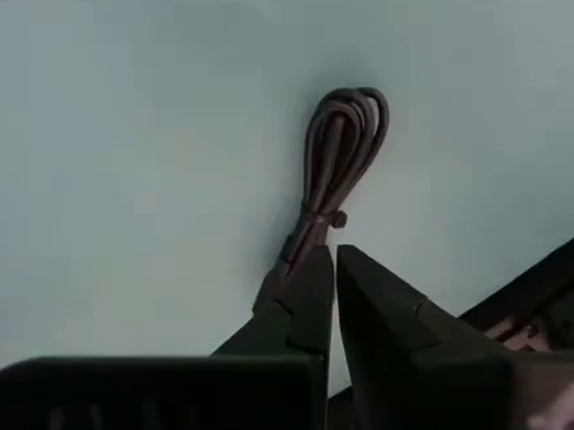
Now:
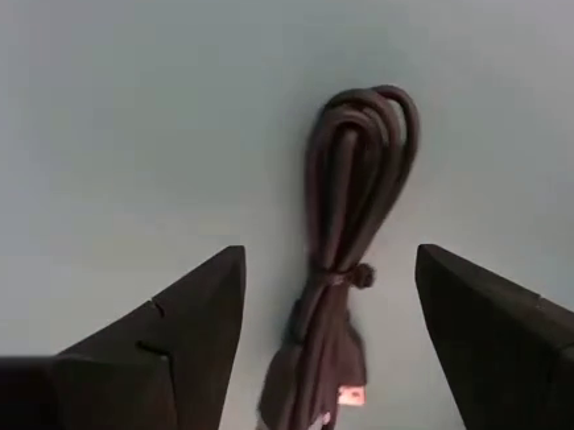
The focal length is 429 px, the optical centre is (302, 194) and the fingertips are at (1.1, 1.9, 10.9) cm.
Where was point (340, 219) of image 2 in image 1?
[327, 177]
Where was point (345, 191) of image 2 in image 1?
[332, 158]
